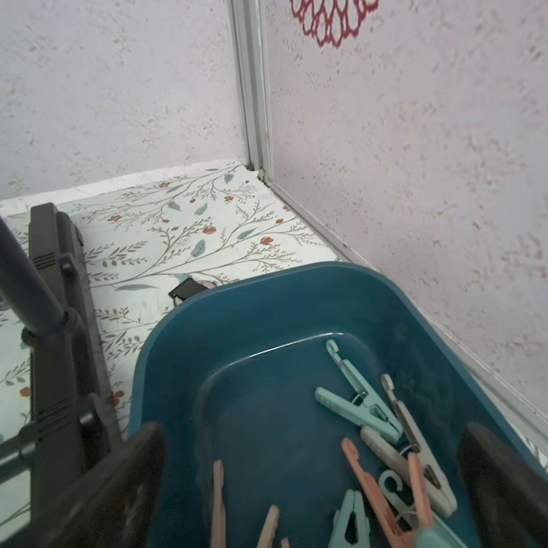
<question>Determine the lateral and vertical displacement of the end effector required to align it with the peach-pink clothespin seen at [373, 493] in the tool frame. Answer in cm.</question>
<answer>3.2 centimetres right / 9.3 centimetres down</answer>
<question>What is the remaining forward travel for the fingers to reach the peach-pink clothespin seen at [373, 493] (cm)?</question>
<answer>about 3.8 centimetres</answer>
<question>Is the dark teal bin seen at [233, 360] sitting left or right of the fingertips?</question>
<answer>left</answer>
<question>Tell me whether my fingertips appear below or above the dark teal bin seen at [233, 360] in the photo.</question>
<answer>below</answer>
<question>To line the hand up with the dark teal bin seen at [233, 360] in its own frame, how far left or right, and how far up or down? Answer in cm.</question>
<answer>6.2 centimetres left / 7.4 centimetres down</answer>
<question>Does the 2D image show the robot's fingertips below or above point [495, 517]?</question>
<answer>above</answer>
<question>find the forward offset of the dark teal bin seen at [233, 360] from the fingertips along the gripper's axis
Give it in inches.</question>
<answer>about 4.5 inches</answer>
